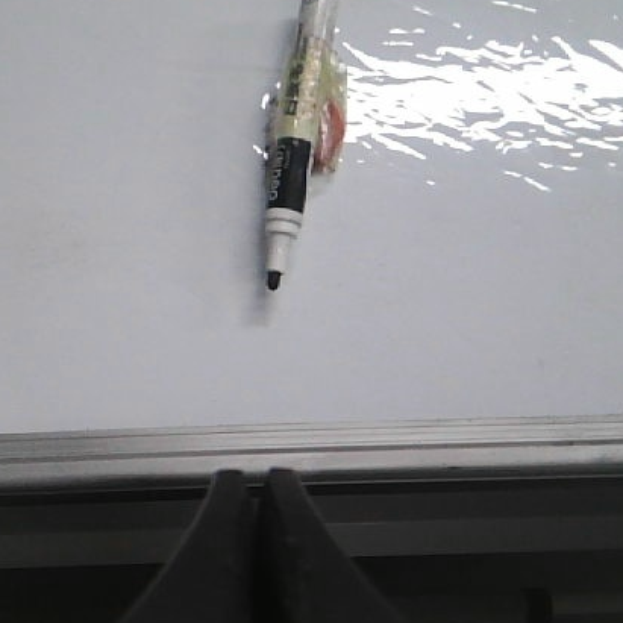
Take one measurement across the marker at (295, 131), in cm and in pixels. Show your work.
Physical span: about 1.7 cm
Edges: (272, 127), (317, 136)
Span in pixels = sqrt((317 - 272)^2 + (136 - 127)^2) = 46 px
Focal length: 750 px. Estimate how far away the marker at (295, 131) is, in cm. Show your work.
Distance = focal length * physical span / span in pixels = 750 * 1.7 / 46 = 27.7 cm
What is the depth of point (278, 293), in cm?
29.1
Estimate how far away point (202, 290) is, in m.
0.290
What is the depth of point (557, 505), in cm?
29.1
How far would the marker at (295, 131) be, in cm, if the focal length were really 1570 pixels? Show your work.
Distance = focal length * physical span / span in pixels = 1570 * 1.7 / 46 = 58.0 cm
